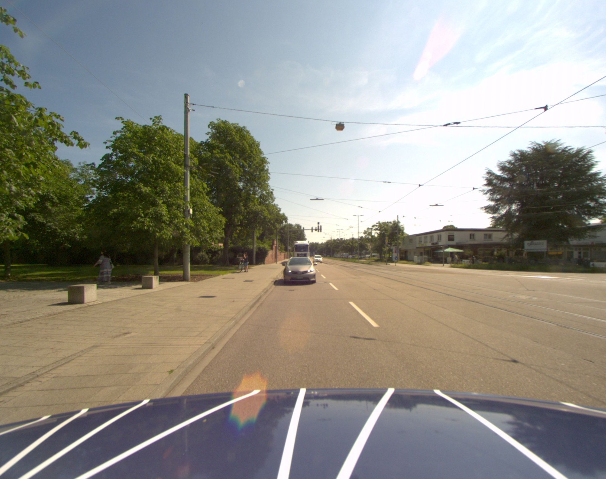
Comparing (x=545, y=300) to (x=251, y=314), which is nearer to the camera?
(x=251, y=314)

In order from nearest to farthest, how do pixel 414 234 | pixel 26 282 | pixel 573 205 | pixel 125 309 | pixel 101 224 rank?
pixel 125 309 → pixel 101 224 → pixel 26 282 → pixel 573 205 → pixel 414 234

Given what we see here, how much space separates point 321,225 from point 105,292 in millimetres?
33399

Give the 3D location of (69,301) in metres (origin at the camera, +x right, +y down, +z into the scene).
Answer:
(-6.18, 1.63, 6.77)

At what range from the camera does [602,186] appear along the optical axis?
32.8m

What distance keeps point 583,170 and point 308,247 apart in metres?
39.8

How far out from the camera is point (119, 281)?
14277 millimetres

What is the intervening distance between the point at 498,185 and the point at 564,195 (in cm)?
964

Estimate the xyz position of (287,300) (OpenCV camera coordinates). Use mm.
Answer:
(-611, 2301, 9650)

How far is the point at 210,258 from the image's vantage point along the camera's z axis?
106 feet

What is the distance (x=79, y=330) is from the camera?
5.37 meters

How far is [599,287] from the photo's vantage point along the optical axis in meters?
13.8

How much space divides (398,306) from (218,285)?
8.75m

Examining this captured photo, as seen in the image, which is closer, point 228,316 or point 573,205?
point 228,316

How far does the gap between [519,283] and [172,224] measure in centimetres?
1941

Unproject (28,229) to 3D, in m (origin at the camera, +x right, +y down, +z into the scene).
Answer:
(-14.70, -0.50, 14.00)

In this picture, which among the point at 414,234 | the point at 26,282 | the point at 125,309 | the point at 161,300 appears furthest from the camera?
the point at 414,234

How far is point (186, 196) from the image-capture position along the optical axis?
46.4 ft

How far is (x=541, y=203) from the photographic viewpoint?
124 feet

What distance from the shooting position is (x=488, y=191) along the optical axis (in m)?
42.5

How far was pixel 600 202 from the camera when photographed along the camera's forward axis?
35.7 m

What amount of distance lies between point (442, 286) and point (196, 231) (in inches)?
559

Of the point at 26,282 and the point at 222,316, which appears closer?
the point at 222,316
